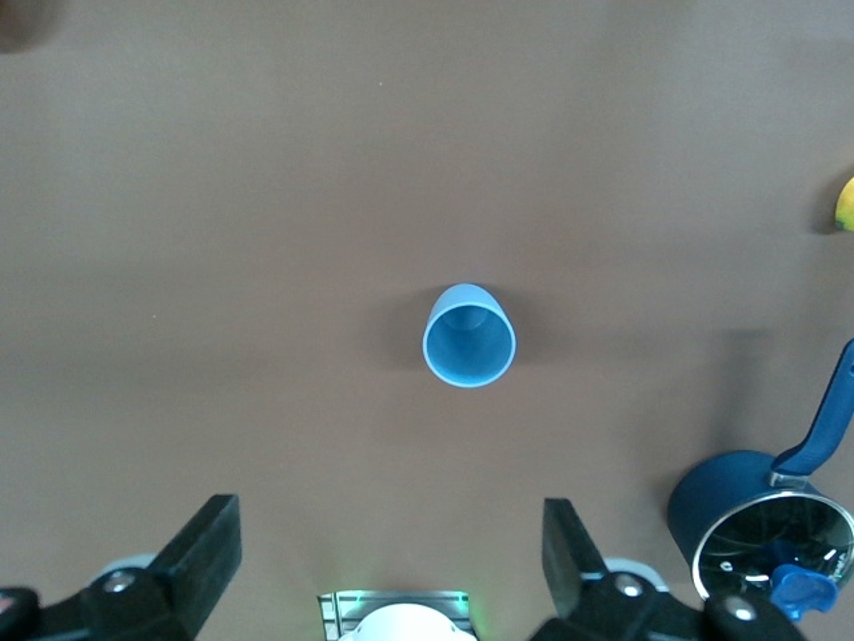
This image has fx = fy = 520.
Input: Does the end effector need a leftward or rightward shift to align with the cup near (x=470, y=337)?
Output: Right for the cup near (x=470, y=337).
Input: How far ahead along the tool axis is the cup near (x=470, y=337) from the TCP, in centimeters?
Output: 37 centimeters ahead.
